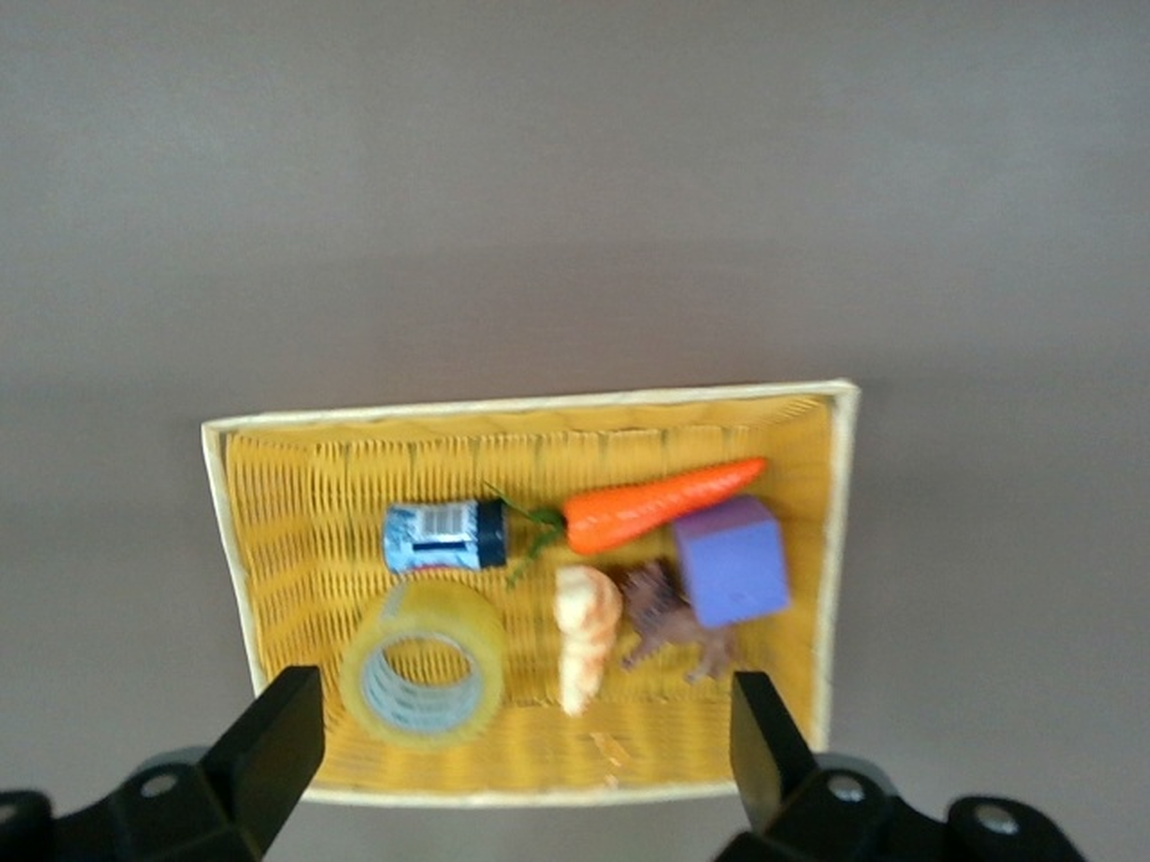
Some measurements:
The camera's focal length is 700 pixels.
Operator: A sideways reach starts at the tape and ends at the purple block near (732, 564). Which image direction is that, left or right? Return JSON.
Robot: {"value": "right"}
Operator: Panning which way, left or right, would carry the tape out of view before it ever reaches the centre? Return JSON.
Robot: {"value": "right"}
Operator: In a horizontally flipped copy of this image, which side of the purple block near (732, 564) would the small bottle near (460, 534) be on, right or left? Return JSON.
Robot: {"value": "right"}
